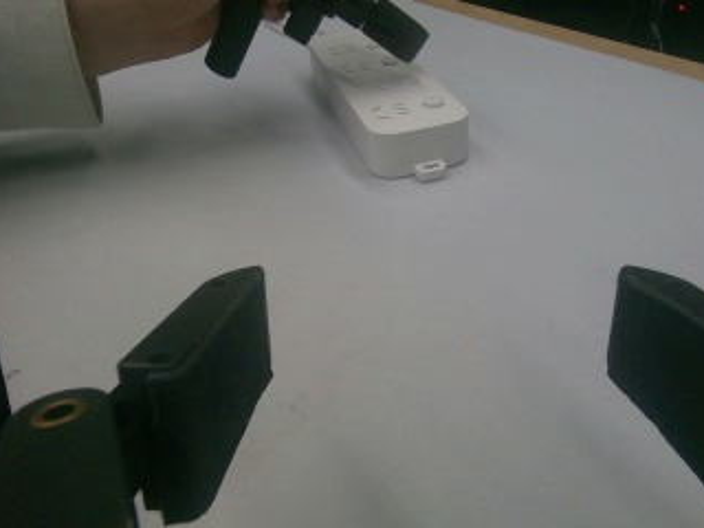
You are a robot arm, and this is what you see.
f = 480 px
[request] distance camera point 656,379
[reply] About 8.4 centimeters
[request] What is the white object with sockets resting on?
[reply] The white power strip is resting on the table.
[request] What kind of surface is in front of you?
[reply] A pale grey tabletop.
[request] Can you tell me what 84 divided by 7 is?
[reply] 12
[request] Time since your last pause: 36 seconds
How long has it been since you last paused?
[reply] 36 seconds
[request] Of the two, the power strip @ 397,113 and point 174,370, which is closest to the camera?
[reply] Point 174,370
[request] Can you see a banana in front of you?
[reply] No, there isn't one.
